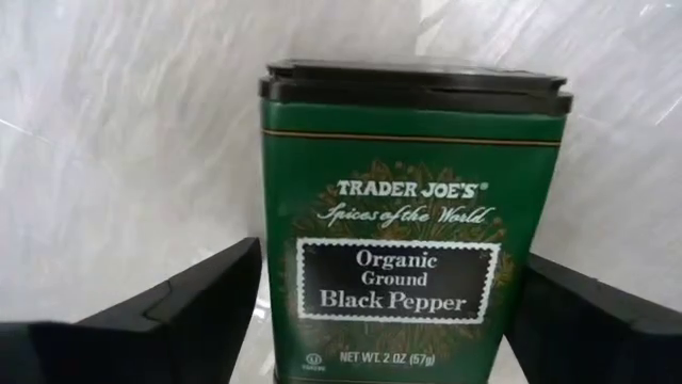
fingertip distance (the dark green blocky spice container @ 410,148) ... 0.05 meters
